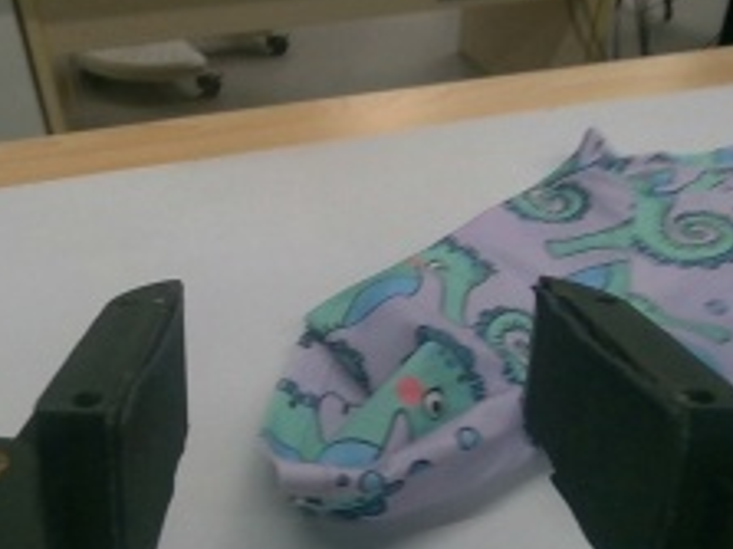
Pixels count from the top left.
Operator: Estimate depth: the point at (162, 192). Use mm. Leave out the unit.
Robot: 334
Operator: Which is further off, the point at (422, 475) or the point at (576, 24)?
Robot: point at (576, 24)
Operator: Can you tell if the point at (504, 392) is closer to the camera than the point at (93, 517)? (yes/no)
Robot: No.
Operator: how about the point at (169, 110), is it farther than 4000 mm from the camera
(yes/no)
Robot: No.
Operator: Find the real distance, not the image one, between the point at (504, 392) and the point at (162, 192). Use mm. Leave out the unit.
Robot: 197
